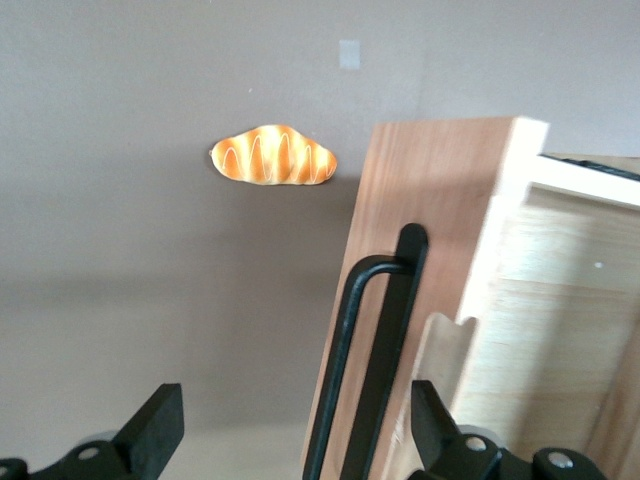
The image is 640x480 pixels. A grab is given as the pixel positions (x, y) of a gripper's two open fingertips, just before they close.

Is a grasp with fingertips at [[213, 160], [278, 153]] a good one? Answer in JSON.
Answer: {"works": false, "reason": "too_narrow"}

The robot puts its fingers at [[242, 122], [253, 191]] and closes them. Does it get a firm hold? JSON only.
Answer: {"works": true}

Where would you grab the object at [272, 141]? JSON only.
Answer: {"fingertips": [[274, 116], [274, 191]]}

